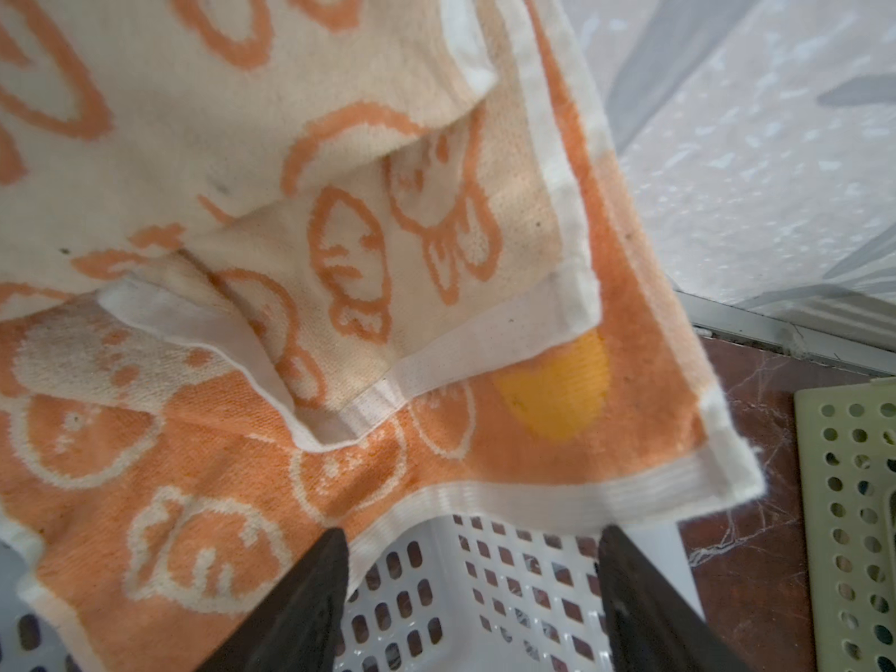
Imagine the robot picked up the green basket near <881, 432> and placed it at the white basket near <477, 593>. Would it have moved the object closer to the camera or farther from the camera?
Closer
Which way across the photo must the orange-and-cream bunny towel near <306, 297> be dragged so that it reaches the green basket near <881, 432>? Answer right or left.
Right
Would 50 millimeters of travel straight ahead put the fingertips further forward than the orange-and-cream bunny towel near <306, 297>? Answer yes or no.
No
Locate the white basket near <477, 593> first; is the orange-and-cream bunny towel near <306, 297> on its left or right side in the image?
Left
Should the gripper be moved down or up in the picture so that it moves away from the orange-and-cream bunny towel near <306, 297>?
Down
Should the gripper move down or up in the image to stay away from the white basket near <477, 593>?
Up
